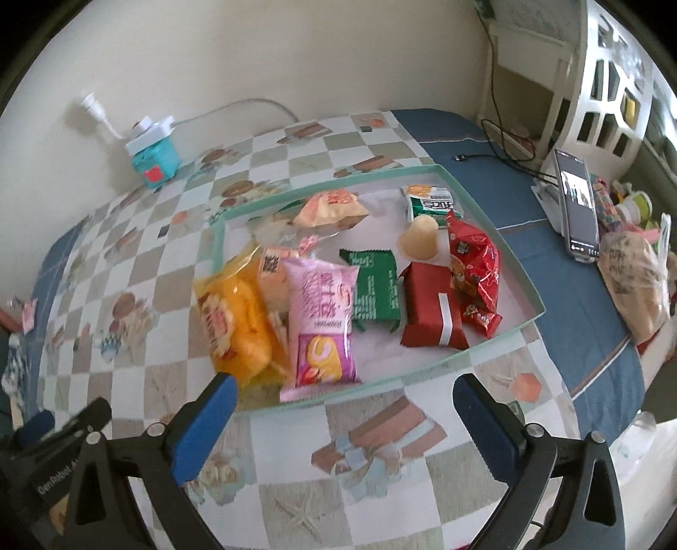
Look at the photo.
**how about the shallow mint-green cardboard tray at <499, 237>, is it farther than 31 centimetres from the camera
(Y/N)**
N.

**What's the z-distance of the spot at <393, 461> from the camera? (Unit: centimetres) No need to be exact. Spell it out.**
Sixteen centimetres.

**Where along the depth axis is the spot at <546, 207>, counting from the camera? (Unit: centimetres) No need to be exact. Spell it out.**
Twenty-nine centimetres.

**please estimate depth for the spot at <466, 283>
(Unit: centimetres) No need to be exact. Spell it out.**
Twenty-one centimetres.

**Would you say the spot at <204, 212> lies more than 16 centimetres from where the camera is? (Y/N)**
Y.

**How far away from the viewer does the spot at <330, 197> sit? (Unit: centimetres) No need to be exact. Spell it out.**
Twenty-two centimetres.

